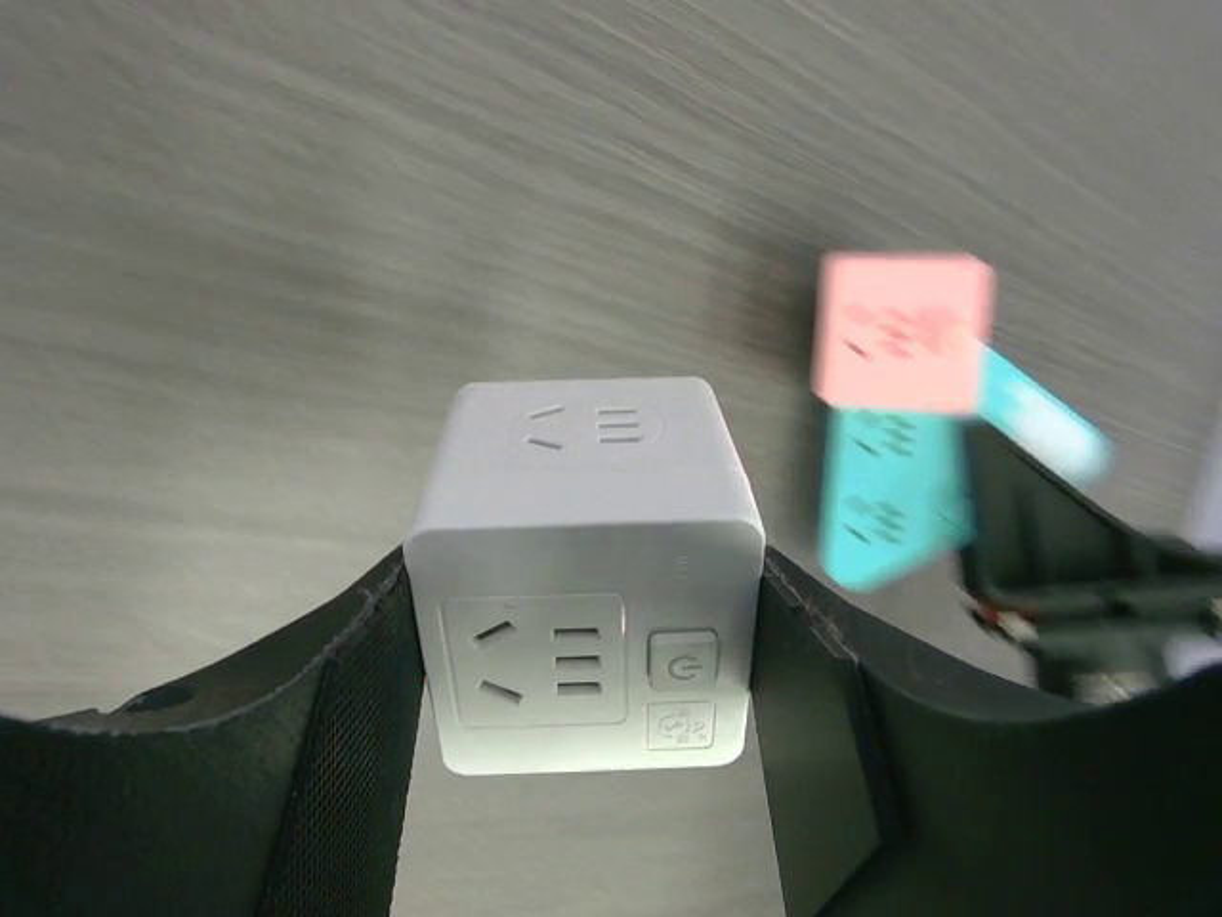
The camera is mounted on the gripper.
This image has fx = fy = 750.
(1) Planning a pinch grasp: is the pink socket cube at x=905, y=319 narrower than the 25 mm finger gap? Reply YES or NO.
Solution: NO
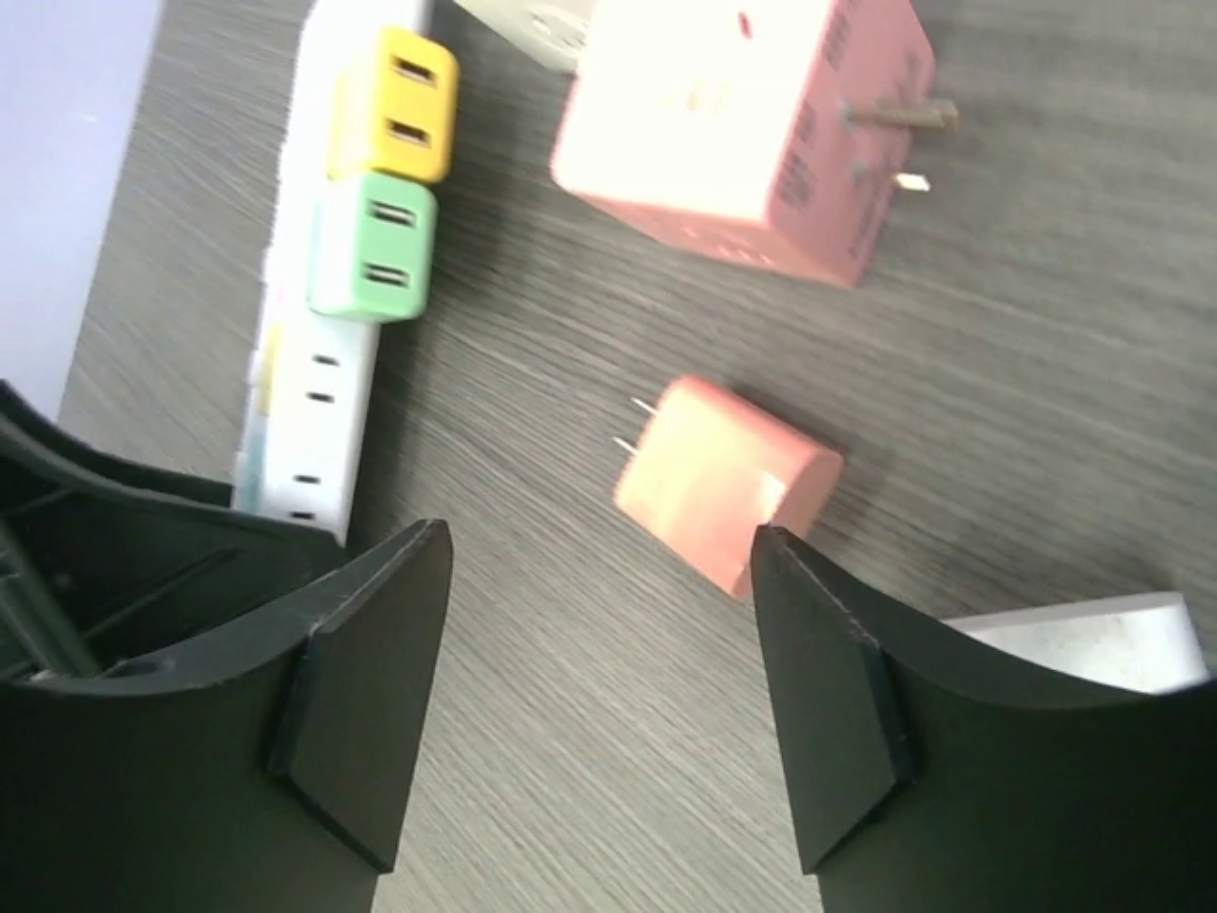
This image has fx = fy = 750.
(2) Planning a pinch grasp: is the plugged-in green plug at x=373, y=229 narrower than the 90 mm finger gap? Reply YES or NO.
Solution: YES
